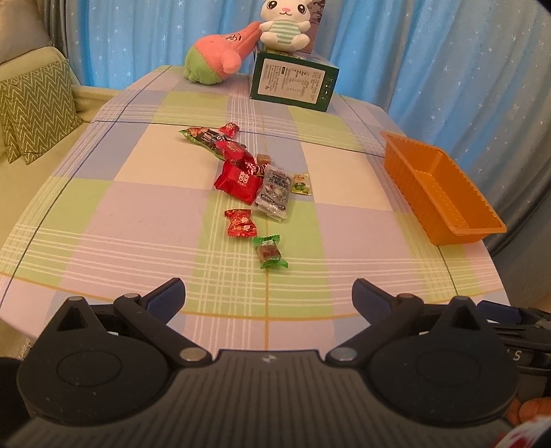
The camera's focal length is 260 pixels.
Edge to edge, the red packet seen at (241, 185) spans 1.4 in.
The small red candy seen at (241, 226) is at a depth of 11.6 in.
The estimated length of the red packet seen at (241, 185) is 2.1 in.
When the red packet seen at (241, 185) and the green box seen at (297, 78) are compared by camera distance, the farther is the green box.
